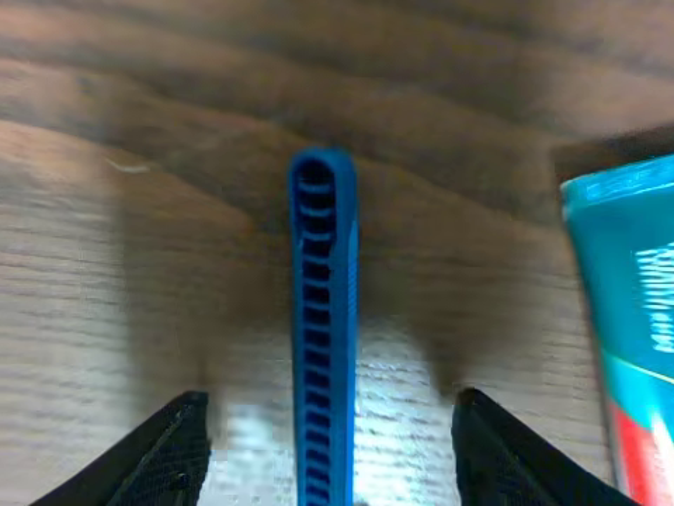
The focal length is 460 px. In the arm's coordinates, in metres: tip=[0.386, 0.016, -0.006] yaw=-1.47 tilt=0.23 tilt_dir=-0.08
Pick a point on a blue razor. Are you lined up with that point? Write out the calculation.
Blue razor: at (323, 309)
Spot straight below the gripper: (316, 415)
Error right in the picture: about 0.002 m
Error up in the picture: about 0.022 m
Picture right, in the arm's axes = (cos(yaw), sin(yaw)) = (cos(-1.47), sin(-1.47)) = (0.101, -0.995)
Picture up, in the arm's axes = (-sin(yaw), cos(yaw)) = (0.995, 0.101)
Move = error right * picture right + error up * picture up = 0.002 * (0.101, -0.995) + 0.022 * (0.995, 0.101) = (0.022, 0.000) m
Target = tip + move = (0.386, 0.016) + (0.022, 0.000) = (0.408, 0.016) m
Length of the move = sqrt(0.022^2 + 0.000^2) = 0.022 m
Lined up (within 0.02 m)? 0.022 >= 0.02, so no
